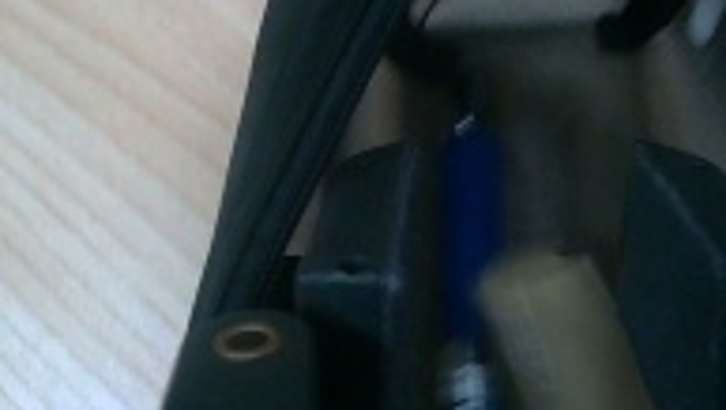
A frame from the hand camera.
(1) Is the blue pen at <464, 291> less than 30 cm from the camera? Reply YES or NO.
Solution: YES
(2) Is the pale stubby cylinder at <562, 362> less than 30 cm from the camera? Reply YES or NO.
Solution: YES
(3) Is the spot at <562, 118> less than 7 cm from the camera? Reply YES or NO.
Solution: NO
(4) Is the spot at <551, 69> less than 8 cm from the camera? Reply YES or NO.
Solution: NO
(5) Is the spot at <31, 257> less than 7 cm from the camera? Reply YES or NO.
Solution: NO
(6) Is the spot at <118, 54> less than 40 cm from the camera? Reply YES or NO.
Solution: YES
